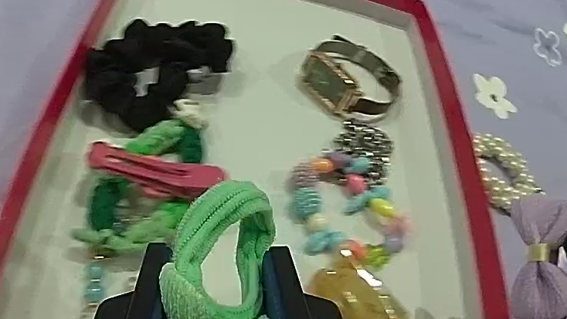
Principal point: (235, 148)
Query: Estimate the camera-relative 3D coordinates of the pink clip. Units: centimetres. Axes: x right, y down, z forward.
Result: (-2.2, 1.7, 19.2)
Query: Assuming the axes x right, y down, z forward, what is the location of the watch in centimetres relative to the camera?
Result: (6.0, -3.6, 26.5)
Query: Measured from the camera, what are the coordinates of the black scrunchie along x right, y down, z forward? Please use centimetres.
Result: (-1.6, -4.6, 23.8)
